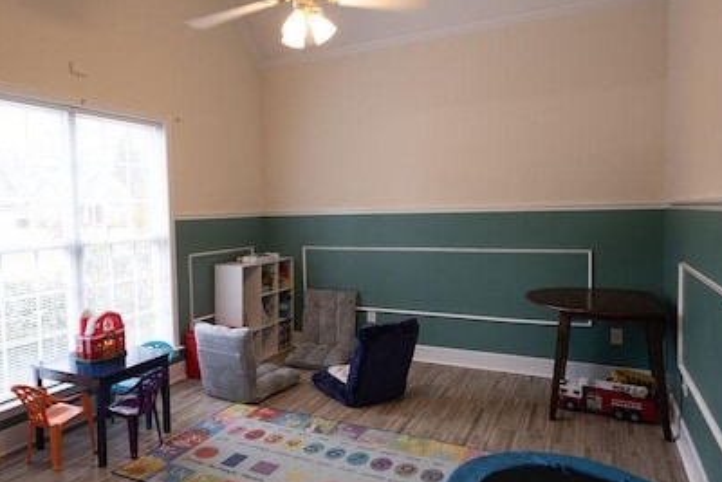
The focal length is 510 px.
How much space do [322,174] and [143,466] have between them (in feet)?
11.1

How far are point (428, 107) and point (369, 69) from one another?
0.74 metres

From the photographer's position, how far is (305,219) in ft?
18.0

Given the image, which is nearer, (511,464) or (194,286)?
(511,464)

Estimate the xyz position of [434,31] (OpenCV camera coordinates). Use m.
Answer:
(0.64, -1.94, 4.82)

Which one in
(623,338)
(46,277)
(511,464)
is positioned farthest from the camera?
(623,338)

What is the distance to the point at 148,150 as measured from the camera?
4101 millimetres

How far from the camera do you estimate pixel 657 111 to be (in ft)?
14.3

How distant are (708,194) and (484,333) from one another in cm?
244

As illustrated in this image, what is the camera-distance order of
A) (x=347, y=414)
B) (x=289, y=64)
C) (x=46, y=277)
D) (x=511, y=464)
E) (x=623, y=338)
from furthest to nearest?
(x=289, y=64) → (x=623, y=338) → (x=347, y=414) → (x=46, y=277) → (x=511, y=464)

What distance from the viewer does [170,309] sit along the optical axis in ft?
14.0

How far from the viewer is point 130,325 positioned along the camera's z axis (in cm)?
397

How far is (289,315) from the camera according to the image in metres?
5.50

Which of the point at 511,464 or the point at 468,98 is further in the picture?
the point at 468,98

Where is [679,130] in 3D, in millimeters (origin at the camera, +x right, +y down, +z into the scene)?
(2064, -735, 3719)

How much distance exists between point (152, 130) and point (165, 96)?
32cm

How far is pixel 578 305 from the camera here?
3.68m

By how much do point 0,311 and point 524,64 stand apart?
14.7ft

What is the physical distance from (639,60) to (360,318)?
10.7 ft

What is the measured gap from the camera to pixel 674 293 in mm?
3775

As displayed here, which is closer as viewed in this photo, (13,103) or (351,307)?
(13,103)

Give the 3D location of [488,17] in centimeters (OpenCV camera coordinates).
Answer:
(107, -196, 463)

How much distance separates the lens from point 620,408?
3770mm
